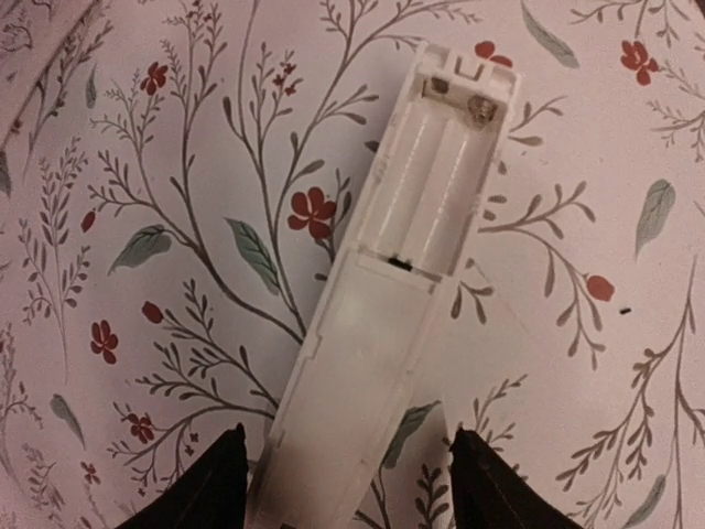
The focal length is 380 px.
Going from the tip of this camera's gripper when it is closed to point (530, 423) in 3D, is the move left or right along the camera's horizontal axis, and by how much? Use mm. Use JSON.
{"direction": "right", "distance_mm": 55}

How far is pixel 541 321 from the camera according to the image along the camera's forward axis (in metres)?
0.100

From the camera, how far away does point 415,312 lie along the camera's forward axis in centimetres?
8.3

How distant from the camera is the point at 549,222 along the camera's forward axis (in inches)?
3.95

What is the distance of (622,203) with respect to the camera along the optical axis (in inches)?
3.80

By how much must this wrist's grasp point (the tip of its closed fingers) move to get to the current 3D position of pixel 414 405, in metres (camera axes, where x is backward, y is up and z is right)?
(-0.011, 0.009, 0.019)

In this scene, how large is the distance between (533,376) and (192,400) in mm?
111

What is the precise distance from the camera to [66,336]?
12.5cm

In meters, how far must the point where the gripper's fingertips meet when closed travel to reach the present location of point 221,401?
0.047

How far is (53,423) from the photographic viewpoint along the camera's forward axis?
127 millimetres

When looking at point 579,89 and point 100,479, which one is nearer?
point 579,89

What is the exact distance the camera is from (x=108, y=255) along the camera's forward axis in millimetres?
123

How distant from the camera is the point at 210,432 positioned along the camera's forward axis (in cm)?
11.4

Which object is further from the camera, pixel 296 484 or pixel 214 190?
pixel 214 190

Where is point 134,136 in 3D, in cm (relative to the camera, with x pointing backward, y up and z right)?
(-12.3, 4.7, -8.2)

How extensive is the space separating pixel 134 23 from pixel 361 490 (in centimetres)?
19.7

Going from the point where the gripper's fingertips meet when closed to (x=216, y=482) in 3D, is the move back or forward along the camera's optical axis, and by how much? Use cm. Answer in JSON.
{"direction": "back", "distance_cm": 2.3}

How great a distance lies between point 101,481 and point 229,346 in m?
0.101

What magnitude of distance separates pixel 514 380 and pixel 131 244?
0.136 meters

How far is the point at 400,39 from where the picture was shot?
0.357 ft

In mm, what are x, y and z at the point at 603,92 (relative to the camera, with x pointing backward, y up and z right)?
(-98, 56, 85)

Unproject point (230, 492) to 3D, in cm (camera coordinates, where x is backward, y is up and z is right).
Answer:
(-7.9, -5.8, -3.0)

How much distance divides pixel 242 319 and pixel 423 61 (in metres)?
0.090

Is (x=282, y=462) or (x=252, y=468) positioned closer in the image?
(x=282, y=462)

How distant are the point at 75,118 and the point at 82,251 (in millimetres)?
62
